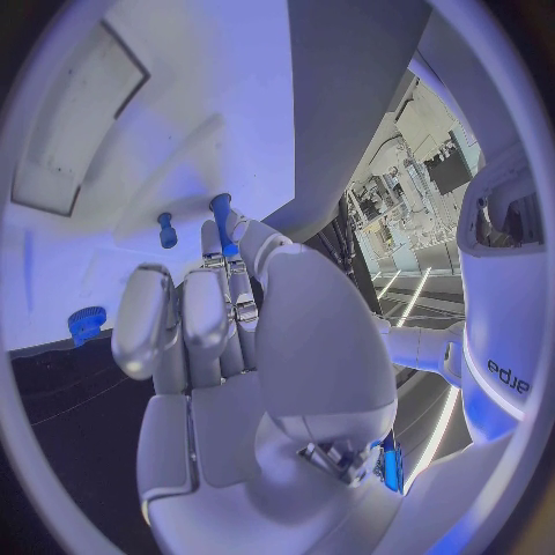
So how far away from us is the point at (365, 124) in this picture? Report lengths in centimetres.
13.8
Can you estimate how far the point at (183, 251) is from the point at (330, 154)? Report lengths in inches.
8.0
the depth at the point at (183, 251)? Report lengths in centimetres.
16.3
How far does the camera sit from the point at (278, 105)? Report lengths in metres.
0.081
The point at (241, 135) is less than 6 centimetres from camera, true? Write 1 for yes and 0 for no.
0
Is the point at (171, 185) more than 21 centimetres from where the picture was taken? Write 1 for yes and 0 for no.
0
